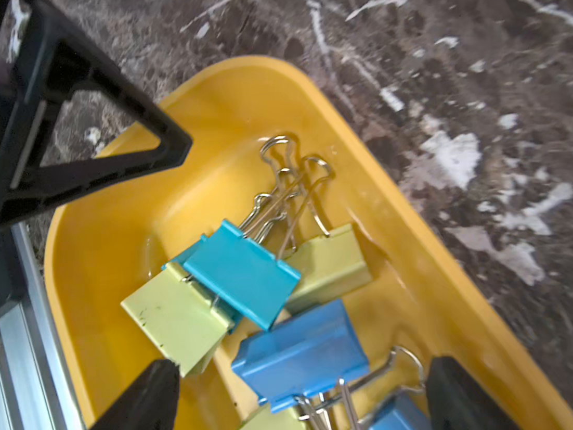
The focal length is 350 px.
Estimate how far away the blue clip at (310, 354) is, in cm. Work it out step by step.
Physical size ~ 5.4 cm
Edge pixels: (246, 383), (356, 334)
Size in the image = sqrt((356 - 246)**2 + (383 - 334)**2) = 120 px
Depth = focal length * physical size / size in the image = 350 * 5.4 / 120 = 15.8 cm
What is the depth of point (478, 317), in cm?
12.7
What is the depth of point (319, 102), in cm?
16.3
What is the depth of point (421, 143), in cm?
21.4
